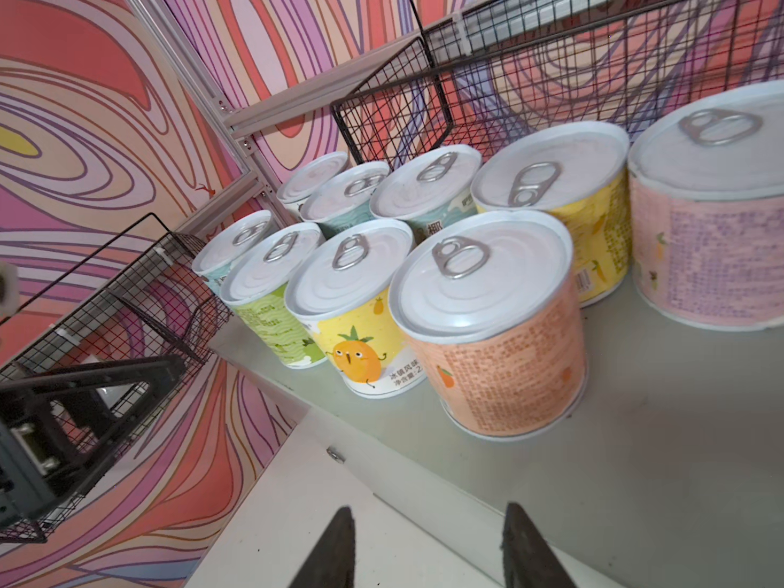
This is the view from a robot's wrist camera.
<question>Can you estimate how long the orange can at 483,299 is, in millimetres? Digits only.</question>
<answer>96</answer>
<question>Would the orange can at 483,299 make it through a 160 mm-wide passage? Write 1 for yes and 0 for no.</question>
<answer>1</answer>
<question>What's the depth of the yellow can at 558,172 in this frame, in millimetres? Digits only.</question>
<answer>170</answer>
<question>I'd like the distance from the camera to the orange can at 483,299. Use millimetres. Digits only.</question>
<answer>130</answer>
